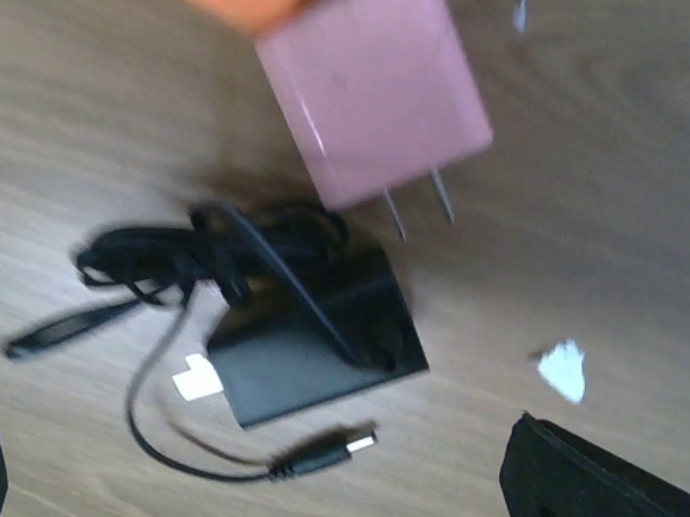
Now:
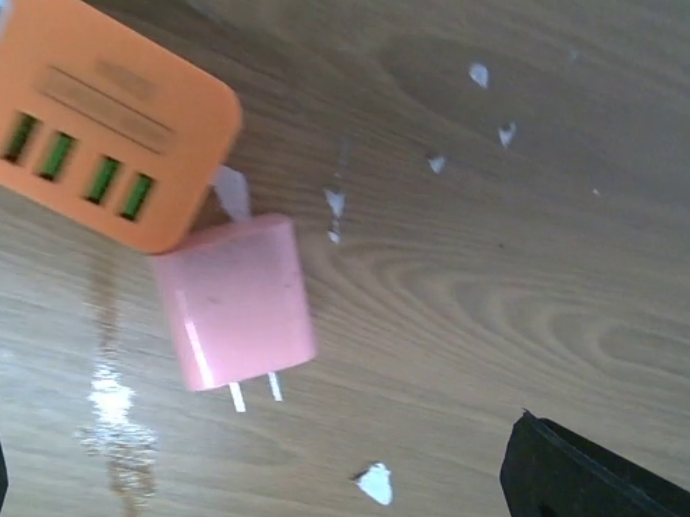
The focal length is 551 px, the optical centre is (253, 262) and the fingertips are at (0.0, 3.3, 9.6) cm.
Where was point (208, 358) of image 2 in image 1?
[337, 156]
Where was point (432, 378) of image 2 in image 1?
[659, 230]
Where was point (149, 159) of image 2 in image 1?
out of view
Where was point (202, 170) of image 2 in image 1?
out of view
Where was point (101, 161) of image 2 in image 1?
out of view
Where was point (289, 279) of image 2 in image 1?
[441, 35]
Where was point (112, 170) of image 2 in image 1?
out of view
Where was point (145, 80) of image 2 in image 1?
out of view
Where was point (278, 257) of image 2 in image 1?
[421, 10]
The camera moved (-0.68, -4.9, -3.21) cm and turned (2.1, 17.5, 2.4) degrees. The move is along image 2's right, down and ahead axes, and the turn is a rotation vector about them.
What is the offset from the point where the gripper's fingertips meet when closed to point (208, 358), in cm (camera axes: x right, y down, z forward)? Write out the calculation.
Same point in image 1: (337, 156)
Lens distortion: small
Corrected for the turn = (337, 156) rotated by (-2.1, -17.5, -2.4) degrees = (163, 177)
Parallax in y = 177 - 358 = -181 px
Pixels from centre = 177 - 262 = -85 px
Depth = (focal length · move down - pixels from centre · move ahead) / parallax = (551 · (-4.9) - (-85) · (-3.21)) / (-181) = (-2699.9 - 272.85) / (-181) = -2972.75 / (-181) = 16.4 cm
Right of the camera = (x - centre x) · depth / focal length = (208 - 253) · 16.4 / 551 = -1.3 cm
Down from the camera = (y - centre y) · depth / focal length = (358 - 262) · 16.4 / 551 = 2.9 cm
Offset = (right, down, depth) - fingertips = (-1.3, 2.9, 16.4) - (0.0, 3.3, 9.6) = (-1.3, -0.4, 6.8) cm
Would closing now pinch that exact spot? no
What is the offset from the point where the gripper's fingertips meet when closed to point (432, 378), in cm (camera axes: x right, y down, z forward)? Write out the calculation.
Same point in image 1: (659, 230)
Lens distortion: small
Corrected for the turn = (659, 230) rotated by (-2.1, -17.5, -2.4) degrees = (440, 242)
Parallax in y = 242 - 378 = -136 px
Pixels from centre = 242 - 262 = -20 px
Depth = (focal length · move down - pixels from centre · move ahead) / parallax = (551 · (-4.9) - (-20) · (-3.21)) / (-136) = (-2699.9 - 64.2) / (-136) = -2764.1 / (-136) = 20.3 cm
Right of the camera = (x - centre x) · depth / focal length = (432 - 253) · 20.3 / 551 = 6.6 cm
Down from the camera = (y - centre y) · depth / focal length = (378 - 262) · 20.3 / 551 = 4.3 cm
Offset = (right, down, depth) - fingertips = (6.6, 4.3, 20.3) - (0.0, 3.3, 9.6) = (6.6, 1.0, 10.7) cm
Would closing now pinch that exact spot? no
